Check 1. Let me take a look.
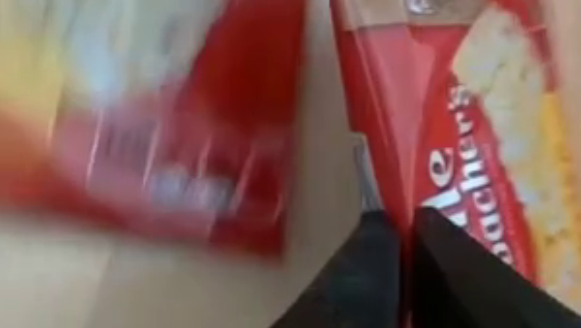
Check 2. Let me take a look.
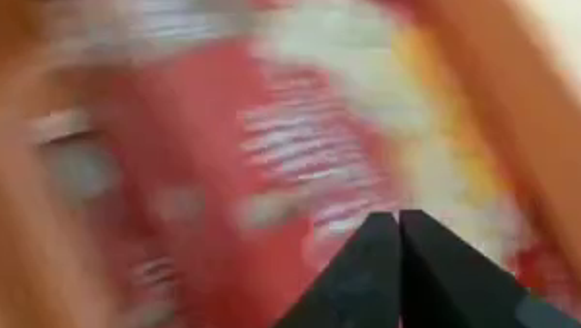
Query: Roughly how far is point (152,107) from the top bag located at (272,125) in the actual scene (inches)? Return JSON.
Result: {"estimate_in": 1.4}
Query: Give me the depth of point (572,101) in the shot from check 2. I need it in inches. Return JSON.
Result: {"estimate_in": 7.0}
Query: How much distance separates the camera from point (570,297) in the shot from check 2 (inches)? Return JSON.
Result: {"estimate_in": 8.0}
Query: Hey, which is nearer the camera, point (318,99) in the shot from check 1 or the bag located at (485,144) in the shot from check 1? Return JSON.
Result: {"estimate": "bag located at (485,144) in the shot from check 1"}
